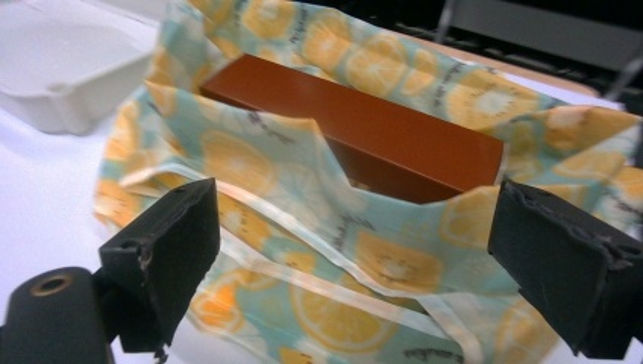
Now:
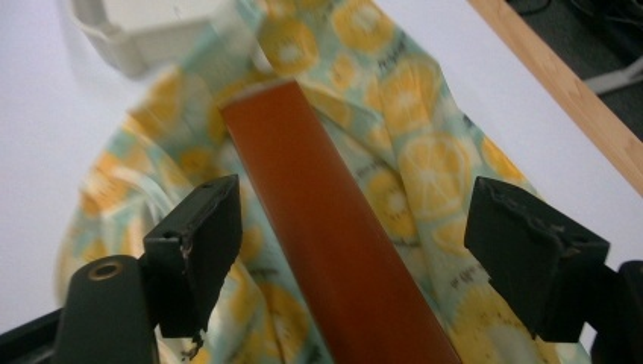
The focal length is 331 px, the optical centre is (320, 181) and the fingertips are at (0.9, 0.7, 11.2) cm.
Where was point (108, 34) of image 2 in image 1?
[53, 90]
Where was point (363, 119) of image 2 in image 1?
[304, 72]
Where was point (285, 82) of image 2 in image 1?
[240, 56]
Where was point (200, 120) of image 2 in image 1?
[189, 98]
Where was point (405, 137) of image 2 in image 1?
[343, 61]
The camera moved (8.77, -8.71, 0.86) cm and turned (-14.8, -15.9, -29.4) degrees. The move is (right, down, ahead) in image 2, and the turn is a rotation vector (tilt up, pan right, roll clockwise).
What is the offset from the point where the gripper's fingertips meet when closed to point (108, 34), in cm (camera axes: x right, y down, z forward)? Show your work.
Same point in image 1: (53, 90)
Lens distortion: small
Without the rotation = (53, 90) rotated by (14.8, 15.9, 29.4) degrees = (244, -89)
Disparity in x = 244 − 108 = 136 px
Pixels from centre = 244 − 320 = -76 px
Depth = (focal length × move right − pixels from centre × move ahead) / disparity = (331 × 8.77 − (-76) × 0.86) / 136 = (2902.87 − (-65.36)) / 136 = 2968.23 / 136 = 21.8 cm
Right of the camera ≈ -14.2 cm
Down from the camera ≈ -9.8 cm
From the fingertips = (right, down, depth) − fingertips = (-14.2, -9.8, 21.8) − (0.9, 0.7, 11.2) = (-15.1, -10.5, 10.6) cm
Would closing now pinch that exact spot? no
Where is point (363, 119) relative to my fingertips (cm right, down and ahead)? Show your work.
Same point in image 1: (304, 72)
Lens distortion: small
Without the rotation = (304, 72) rotated by (14.8, 15.9, 29.4) degrees = (489, -6)
Disparity in x = 489 − 363 = 126 px
Pixels from centre = 489 − 320 = 169 px
Depth = (focal length × move right − pixels from centre × move ahead) / disparity = (331 × 8.77 − 169 × 0.86) / 126 = (2902.87 − 145.34) / 126 = 2757.53 / 126 = 21.9 cm
Right of the camera = (x − centre x) × depth / focal length = (363 − 320) × 21.9 / 331 = 2.8 cm
Down from the camera = (y − centre y) × depth / focal length = (119 − 181) × 21.9 / 331 = -4.1 cm
From the fingertips = (right, down, depth) − fingertips = (2.8, -4.1, 21.9) − (0.9, 0.7, 11.2) = (1.9, -4.8, 10.7) cm
Would closing now pinch that exact spot? no
